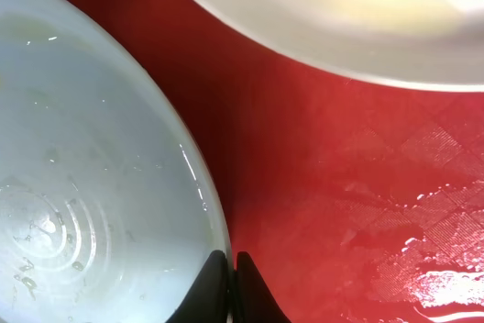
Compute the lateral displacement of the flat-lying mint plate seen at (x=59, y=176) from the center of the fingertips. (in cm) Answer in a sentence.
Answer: The TCP must translate sideways to align with the flat-lying mint plate seen at (x=59, y=176), by 6.4 centimetres left.
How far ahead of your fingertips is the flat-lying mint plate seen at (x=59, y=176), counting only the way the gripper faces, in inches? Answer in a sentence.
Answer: The approach depth from the fingertips to the flat-lying mint plate seen at (x=59, y=176) is about 1.0 inches.
